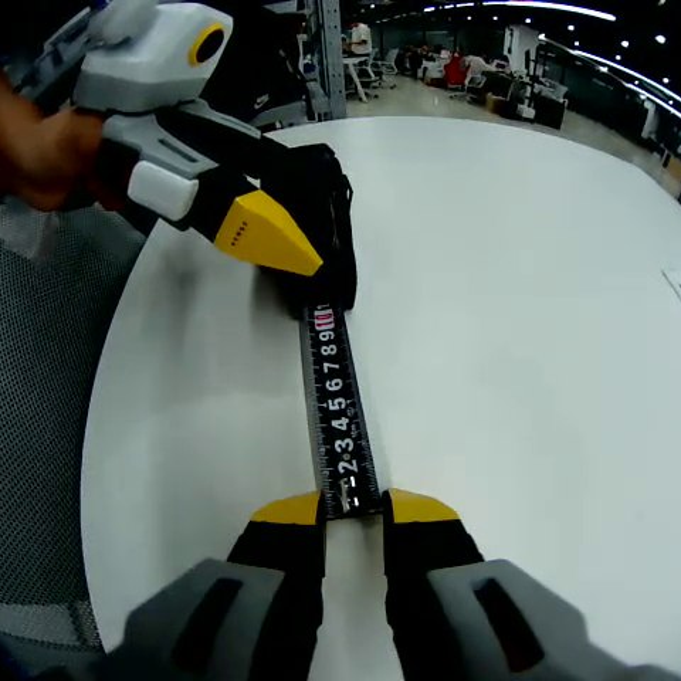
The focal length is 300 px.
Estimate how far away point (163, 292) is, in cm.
20.4
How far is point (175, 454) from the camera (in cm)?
13.7
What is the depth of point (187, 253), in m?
0.229
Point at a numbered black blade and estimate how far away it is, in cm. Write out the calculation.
Position in the image: (341, 446)
Endpoints: (308, 417), (361, 406)
Apparent size = sqrt((361 - 308)**2 + (417 - 406)**2) = 54 px
Physical size ~ 2.4 cm
Depth = focal length * physical size / apparent size = 300 * 2.4 / 54 = 13.3 cm
